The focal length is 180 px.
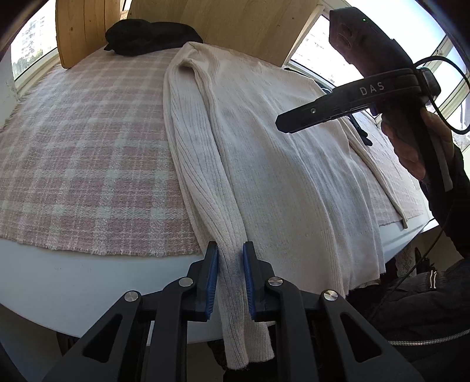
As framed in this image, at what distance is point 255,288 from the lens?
7.6 centimetres

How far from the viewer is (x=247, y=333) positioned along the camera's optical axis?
0.350ft

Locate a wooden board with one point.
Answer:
[235,23]

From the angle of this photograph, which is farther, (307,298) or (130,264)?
(130,264)

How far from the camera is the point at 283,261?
0.514 ft

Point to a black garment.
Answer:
(149,37)

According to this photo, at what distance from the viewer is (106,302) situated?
0.300ft

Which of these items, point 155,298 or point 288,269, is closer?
point 155,298

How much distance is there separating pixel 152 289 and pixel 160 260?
0.078 ft

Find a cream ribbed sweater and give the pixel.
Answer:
(279, 164)

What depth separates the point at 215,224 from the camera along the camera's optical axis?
0.441 feet

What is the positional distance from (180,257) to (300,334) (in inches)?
4.27

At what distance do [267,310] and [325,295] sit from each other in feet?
0.09

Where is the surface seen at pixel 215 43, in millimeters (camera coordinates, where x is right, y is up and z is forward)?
(-54, 469, 394)

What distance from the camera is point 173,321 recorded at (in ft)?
0.17

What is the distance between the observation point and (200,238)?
143 millimetres

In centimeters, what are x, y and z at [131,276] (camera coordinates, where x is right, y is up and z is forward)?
(-7.6, -5.8, 11.0)

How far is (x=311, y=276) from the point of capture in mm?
155

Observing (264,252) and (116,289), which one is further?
(264,252)

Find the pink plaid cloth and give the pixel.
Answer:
[82,164]
